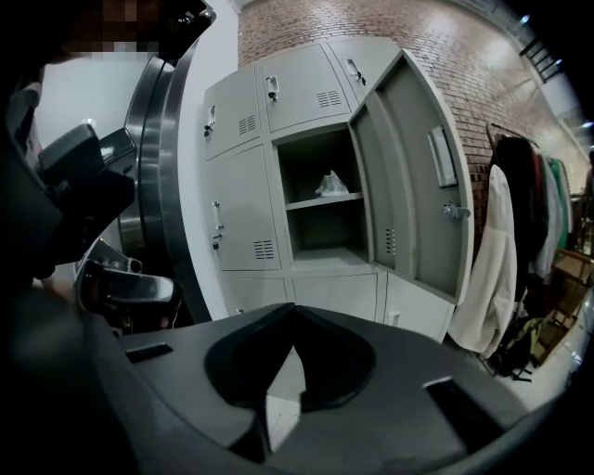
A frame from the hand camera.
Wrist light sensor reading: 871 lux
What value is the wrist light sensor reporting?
871 lux
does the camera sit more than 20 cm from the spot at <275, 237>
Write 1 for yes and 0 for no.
1
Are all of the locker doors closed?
No, one of the locker doors is open.
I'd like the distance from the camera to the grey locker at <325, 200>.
44 cm
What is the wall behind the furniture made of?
Reddish-brown brick
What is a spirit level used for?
A spirit level is used to check whether a surface is perfectly horizontal or vertical.
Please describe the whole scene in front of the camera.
A bank of grey metal lockers stands against a brick wall, and one locker door hangs open to show a shelf with a small pale, crumpled-looking item on it. Clothes hang on a rack to the right, and dark gripper parts fill the bottom of the view.
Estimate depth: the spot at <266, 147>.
41 cm
